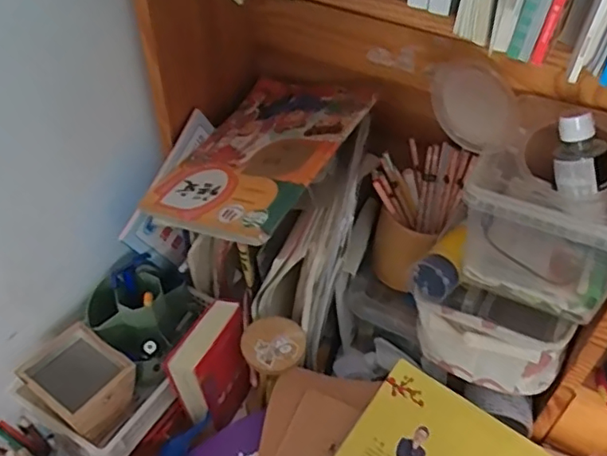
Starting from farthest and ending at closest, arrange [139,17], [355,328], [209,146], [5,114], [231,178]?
[355,328], [209,146], [231,178], [139,17], [5,114]

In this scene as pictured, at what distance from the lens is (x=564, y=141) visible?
0.564 metres

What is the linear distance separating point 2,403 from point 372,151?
1.711 feet

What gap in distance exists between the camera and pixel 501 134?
54.7 centimetres

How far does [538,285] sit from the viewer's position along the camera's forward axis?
1.805 feet

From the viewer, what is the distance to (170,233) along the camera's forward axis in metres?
0.715

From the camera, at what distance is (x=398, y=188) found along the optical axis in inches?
27.75

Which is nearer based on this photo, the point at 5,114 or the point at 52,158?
the point at 5,114

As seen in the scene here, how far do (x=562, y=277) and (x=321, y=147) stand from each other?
27.3 cm

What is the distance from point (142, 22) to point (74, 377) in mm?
405

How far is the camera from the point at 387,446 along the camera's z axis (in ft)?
2.008

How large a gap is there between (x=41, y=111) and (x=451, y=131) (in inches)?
15.36

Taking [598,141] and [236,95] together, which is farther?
[236,95]

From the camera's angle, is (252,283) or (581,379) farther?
(252,283)

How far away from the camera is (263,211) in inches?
22.74

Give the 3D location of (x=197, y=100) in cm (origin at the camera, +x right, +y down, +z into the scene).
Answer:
(-12.9, -15.6, 70.8)

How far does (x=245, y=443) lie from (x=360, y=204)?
13.45 inches

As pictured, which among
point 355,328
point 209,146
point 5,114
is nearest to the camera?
point 5,114

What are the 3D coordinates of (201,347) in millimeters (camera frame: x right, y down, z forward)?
(-116, 135, 659)

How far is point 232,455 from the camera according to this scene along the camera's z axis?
65.6 centimetres

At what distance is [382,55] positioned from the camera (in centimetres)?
68.4

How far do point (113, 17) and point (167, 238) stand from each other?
0.263 m

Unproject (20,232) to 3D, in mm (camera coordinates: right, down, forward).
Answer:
(-325, 5, 665)
